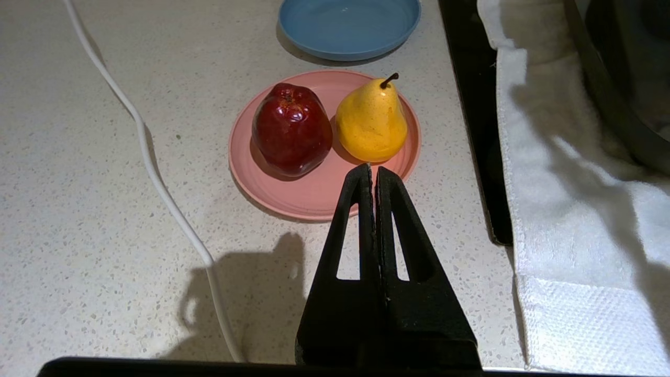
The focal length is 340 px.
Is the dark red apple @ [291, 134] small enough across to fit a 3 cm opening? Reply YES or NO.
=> NO.
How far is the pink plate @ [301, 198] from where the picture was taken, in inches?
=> Approximately 12.9 in.
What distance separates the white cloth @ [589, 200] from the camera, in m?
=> About 0.307 m.
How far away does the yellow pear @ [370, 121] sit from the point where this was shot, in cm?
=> I'd estimate 29.6 cm.
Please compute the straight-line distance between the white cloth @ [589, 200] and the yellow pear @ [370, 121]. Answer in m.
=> approx 0.214 m
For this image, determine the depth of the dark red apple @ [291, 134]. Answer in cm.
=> Its depth is about 28.3 cm.
